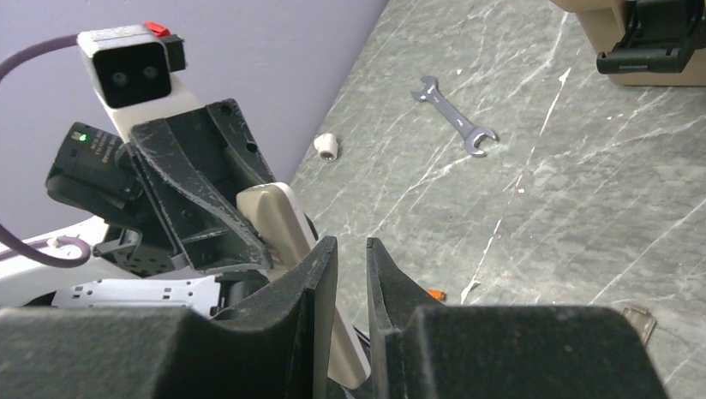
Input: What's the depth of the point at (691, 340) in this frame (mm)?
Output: Maybe 286mm.
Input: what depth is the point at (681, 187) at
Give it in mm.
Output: Estimated at 330mm.
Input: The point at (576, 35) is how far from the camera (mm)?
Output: It's roughly 476mm from the lens.
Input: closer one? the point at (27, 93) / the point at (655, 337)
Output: The point at (655, 337) is nearer the lens.
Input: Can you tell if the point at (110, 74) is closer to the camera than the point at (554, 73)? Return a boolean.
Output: true
